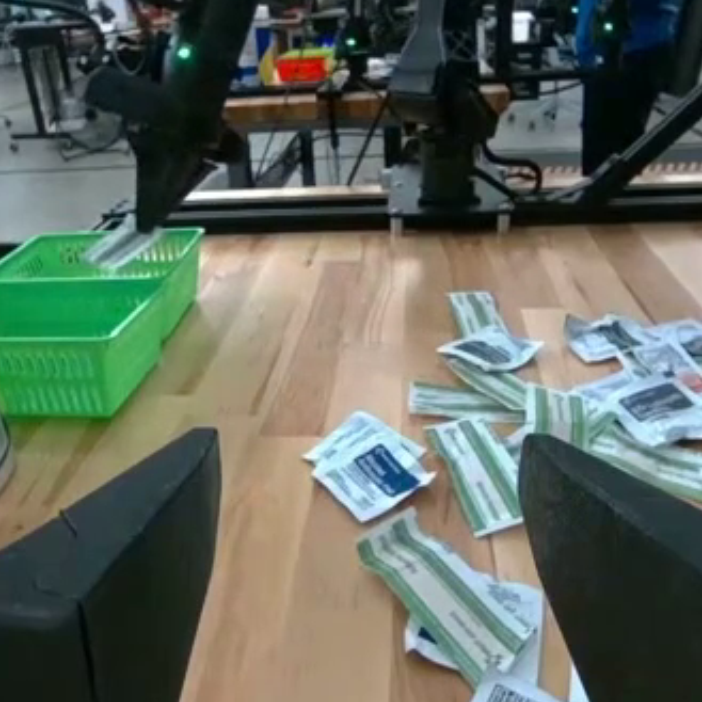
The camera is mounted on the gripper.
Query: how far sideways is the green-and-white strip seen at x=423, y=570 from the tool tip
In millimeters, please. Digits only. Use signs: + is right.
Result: +35
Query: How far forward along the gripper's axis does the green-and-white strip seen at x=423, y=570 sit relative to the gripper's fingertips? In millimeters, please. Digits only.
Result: 157
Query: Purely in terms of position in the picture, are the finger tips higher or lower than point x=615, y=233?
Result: lower
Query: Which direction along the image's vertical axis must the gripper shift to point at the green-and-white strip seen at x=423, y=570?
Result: down
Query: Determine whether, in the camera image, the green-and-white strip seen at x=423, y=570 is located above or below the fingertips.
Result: below
